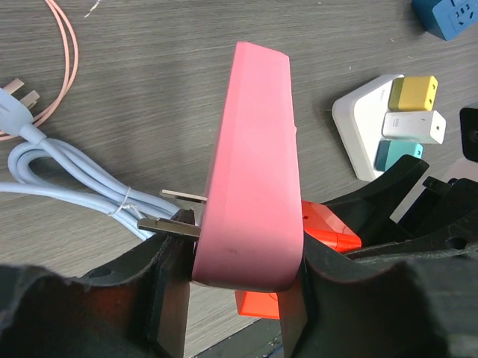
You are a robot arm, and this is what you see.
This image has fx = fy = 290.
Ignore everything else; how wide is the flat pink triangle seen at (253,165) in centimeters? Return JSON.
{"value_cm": 3.2}

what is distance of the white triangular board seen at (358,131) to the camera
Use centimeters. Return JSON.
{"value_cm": 35.0}

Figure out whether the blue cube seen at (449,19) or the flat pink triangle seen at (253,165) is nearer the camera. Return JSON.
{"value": "flat pink triangle"}

